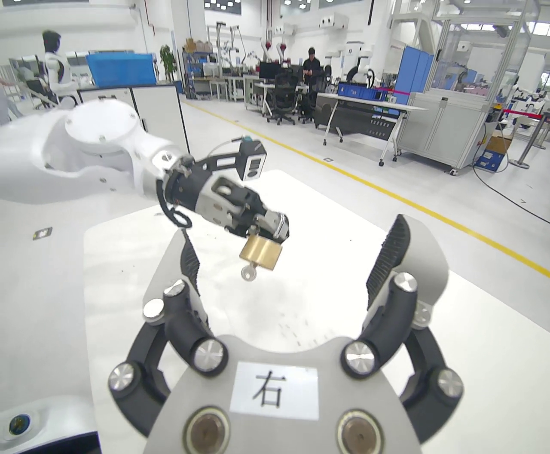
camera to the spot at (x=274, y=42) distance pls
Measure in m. 5.979
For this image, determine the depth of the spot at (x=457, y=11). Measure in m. 2.207
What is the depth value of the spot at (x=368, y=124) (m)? 2.882
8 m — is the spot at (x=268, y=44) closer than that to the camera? Yes.
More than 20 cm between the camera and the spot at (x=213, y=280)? Yes.
